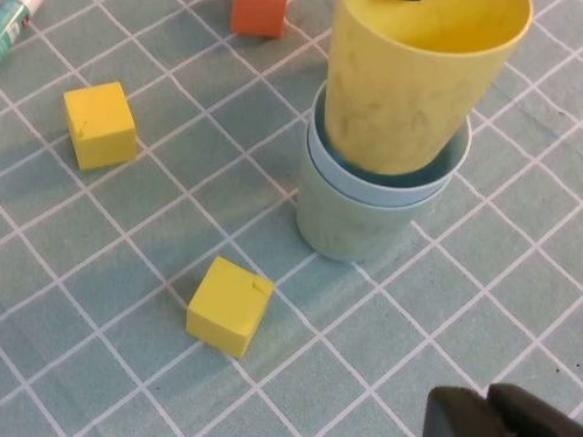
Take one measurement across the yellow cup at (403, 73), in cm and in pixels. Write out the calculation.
Actual size ≈ 6.7 cm
Edges: (328, 73), (498, 73)
Size in the image = 498 - 328 = 170 px
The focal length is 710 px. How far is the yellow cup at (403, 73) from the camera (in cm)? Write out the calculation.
Distance = focal length * actual size / size in the image = 710 * 6.7 / 170 = 28.0 cm
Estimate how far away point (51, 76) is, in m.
0.474
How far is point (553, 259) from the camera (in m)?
0.433
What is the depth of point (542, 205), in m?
0.451
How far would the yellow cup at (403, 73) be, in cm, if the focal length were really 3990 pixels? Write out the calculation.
Distance = focal length * actual size / size in the image = 3990 * 6.7 / 170 = 157.3 cm
